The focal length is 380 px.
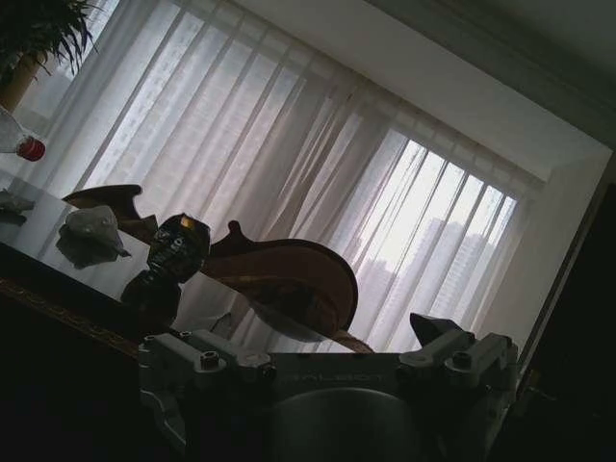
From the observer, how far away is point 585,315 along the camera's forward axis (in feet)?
5.79

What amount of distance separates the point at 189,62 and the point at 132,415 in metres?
2.74

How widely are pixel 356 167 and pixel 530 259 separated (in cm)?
127.1

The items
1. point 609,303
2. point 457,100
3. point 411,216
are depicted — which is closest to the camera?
point 609,303

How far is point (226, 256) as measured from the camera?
200.8 cm

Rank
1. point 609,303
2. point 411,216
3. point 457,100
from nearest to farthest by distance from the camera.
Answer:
point 609,303, point 457,100, point 411,216

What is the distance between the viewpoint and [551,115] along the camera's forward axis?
6.403 ft

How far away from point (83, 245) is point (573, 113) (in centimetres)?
231.9

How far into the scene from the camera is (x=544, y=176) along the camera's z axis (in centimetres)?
263.4

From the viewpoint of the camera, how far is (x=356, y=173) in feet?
9.05

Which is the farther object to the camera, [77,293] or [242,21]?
[242,21]

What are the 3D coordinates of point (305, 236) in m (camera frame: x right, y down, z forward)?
(0.014, 0.030, 2.673)

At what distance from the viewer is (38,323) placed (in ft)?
1.15

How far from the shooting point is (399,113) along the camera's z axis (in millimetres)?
2814

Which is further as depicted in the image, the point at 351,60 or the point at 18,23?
the point at 351,60

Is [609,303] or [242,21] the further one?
[242,21]

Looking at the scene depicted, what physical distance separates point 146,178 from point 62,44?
34.85 inches

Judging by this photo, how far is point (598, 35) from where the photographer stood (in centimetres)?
170.9

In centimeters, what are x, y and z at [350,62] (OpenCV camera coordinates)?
(32.0, -115.0, 253.6)

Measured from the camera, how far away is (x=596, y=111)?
195.6 centimetres

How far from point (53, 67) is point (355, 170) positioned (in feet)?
7.22

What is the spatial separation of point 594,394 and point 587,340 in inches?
9.48

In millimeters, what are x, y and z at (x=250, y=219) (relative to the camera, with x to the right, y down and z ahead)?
(-370, -85, 2641)
